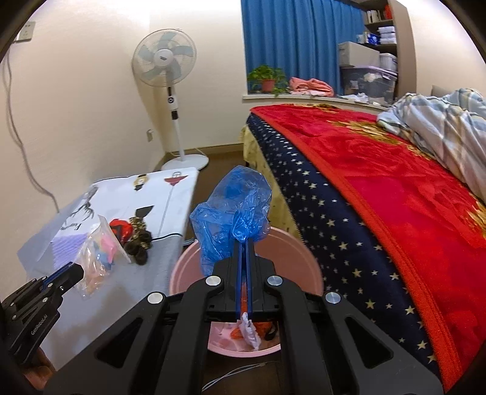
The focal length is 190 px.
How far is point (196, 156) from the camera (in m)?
1.52
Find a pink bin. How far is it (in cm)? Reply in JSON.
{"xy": [294, 262], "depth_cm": 33.4}
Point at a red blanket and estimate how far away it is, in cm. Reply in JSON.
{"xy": [387, 179], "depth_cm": 23.1}
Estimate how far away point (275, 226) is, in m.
0.47
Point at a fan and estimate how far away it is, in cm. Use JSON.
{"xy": [164, 58], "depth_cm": 84.4}
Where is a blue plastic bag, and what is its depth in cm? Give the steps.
Position in the image: (235, 211)
Edge pixels: (197, 238), (270, 188)
Size in the image = sqrt((270 - 197)^2 + (238 - 188)^2) = 88 px
Actual size ≈ 6.9 cm
Depth = focal length * actual size / size in the image = 190 * 6.9 / 88 = 14.9 cm
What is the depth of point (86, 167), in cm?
55.7
